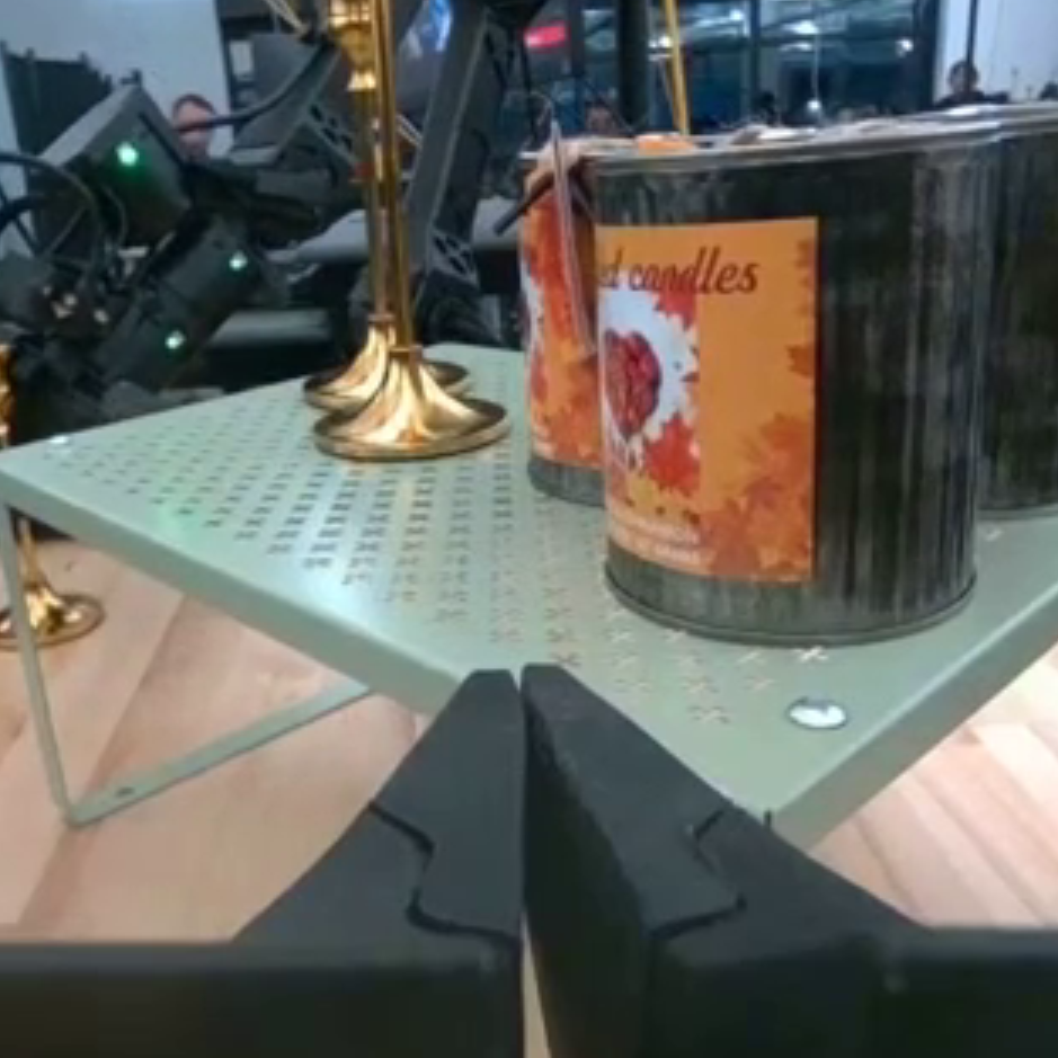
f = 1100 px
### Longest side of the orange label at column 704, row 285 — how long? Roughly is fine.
Roughly 0.06 m

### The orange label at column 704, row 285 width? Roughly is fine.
Roughly 0.04 m

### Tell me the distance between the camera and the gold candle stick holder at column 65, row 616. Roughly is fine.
Roughly 0.63 m

